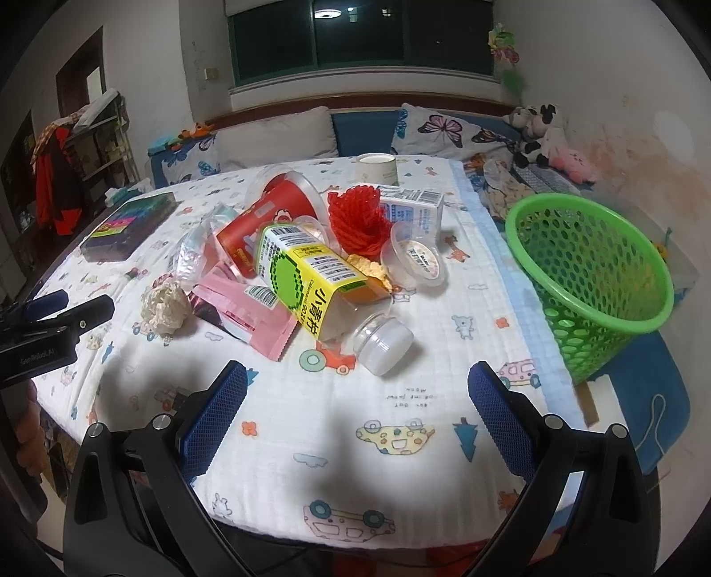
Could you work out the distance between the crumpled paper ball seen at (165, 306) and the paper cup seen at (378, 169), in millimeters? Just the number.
285
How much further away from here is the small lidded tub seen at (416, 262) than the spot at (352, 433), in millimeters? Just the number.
94
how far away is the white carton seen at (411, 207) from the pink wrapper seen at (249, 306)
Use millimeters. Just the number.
183
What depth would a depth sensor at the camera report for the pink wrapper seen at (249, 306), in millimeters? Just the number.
224
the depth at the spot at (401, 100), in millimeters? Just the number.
1324
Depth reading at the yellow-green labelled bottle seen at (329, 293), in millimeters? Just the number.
186
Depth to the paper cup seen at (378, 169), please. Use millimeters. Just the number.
320
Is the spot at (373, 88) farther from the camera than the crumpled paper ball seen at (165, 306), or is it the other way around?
spot at (373, 88)
